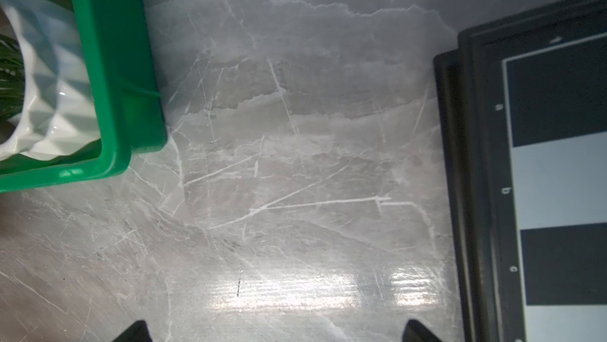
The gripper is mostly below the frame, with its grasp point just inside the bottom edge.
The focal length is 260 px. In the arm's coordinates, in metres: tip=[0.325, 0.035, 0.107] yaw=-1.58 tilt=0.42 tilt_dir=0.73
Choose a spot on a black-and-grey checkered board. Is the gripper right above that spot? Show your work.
Black-and-grey checkered board: at (575, 87)
Where the gripper would land: (315, 243)
Gap right in the image ≈ 0.110 m
Gap up in the image ≈ 0.088 m
Image right, in the arm's axes = (cos(yaw), sin(yaw)) = (cos(-1.58), sin(-1.58)) = (-0.009, -1.000)
Image up, in the arm's axes = (-sin(yaw), cos(yaw)) = (1.000, -0.009)
Move = gap right × image right + gap up × image up = 0.110 × (-0.009, -1.000) + 0.088 × (1.000, -0.009) = (0.087, -0.111) m
Target = tip + move = (0.325, 0.035) + (0.087, -0.111) = (0.412, -0.076) m
Distance to move = √(0.087² + (-0.111)²) = 0.141 m
Lined up (within 0.02 m)? 0.141 ≥ 0.02, so no
